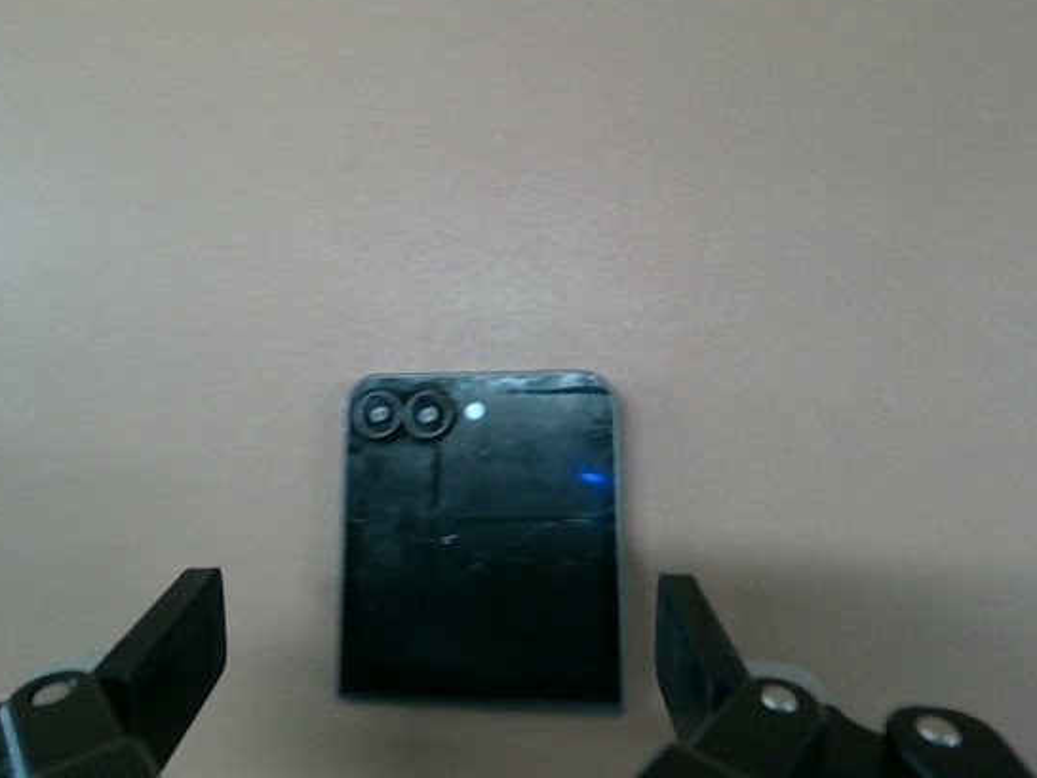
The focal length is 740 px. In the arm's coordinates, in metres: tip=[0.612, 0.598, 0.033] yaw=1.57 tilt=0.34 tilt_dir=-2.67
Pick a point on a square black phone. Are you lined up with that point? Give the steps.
Square black phone: pixel (480, 550)
Spot straight below the gripper: (469, 575)
Gap right in the image: about 0.003 m
Gap up in the image: about 0.006 m
Image right, in the arm's axes = (cos(yaw), sin(yaw)) = (cos(1.57), sin(1.57)) = (0.001, 1.000)
Image up, in the arm's axes = (-sin(yaw), cos(yaw)) = (-1.000, 0.001)
Move = gap right * image right + gap up * image up = 0.003 * (0.001, 1.000) + 0.006 * (-1.000, 0.001) = (-0.006, 0.003) m
New position = tip + move = (0.612, 0.598) + (-0.006, 0.003) = (0.606, 0.601) m
Length of the move = sqrt((-0.006)^2 + 0.003^2) = 0.007 m
Lined up (within 0.02 m)? 0.007 < 0.02, so yes
